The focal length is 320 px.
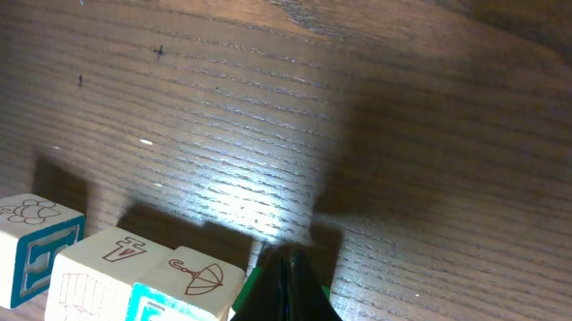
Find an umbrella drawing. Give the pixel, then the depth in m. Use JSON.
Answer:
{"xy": [205, 278], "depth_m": 0.110}

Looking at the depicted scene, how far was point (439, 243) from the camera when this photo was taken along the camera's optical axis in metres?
0.109

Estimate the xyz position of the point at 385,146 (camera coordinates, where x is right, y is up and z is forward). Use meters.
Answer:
(0.034, 0.005, 0.108)

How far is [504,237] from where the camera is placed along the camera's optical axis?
10.5 centimetres

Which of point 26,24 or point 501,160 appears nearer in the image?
point 501,160

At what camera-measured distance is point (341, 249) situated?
0.116m

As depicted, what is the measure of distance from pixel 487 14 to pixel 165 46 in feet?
0.358

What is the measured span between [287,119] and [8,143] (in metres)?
0.128

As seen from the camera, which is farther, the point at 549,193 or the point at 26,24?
the point at 26,24

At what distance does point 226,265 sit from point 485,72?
113mm

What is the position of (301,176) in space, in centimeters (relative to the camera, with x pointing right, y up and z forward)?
(0.6, -0.6, 11.4)

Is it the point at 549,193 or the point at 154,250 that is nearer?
the point at 549,193

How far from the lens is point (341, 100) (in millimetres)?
108

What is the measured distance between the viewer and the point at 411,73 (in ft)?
0.338

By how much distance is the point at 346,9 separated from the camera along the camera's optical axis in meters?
0.104

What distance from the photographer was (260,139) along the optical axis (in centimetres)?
11.6

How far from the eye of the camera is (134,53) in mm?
120

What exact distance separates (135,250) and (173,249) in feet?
0.052

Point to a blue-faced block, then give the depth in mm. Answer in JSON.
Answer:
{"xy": [22, 245], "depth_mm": 108}
